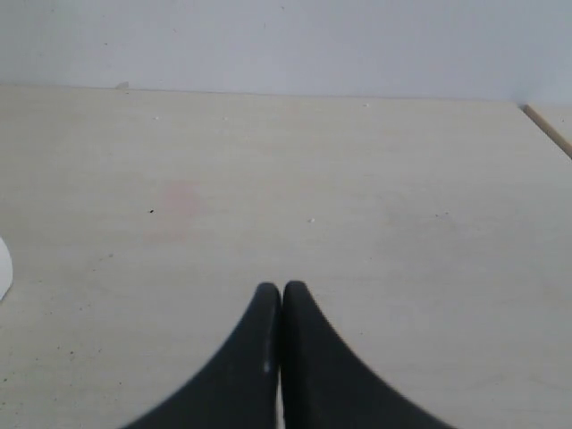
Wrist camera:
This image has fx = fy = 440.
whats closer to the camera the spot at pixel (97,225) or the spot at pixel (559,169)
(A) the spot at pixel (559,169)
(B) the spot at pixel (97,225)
(B) the spot at pixel (97,225)

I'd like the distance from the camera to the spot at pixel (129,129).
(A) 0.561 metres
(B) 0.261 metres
(A) 0.561 metres

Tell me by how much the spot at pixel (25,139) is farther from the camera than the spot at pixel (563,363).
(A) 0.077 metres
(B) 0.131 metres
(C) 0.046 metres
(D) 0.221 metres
(D) 0.221 metres

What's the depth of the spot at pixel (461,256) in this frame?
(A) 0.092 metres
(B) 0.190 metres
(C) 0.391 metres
(C) 0.391 metres

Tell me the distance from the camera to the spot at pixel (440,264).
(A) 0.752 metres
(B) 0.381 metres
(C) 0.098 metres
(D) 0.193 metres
(B) 0.381 metres

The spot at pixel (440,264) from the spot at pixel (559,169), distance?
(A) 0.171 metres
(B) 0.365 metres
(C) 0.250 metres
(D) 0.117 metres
(C) 0.250 metres

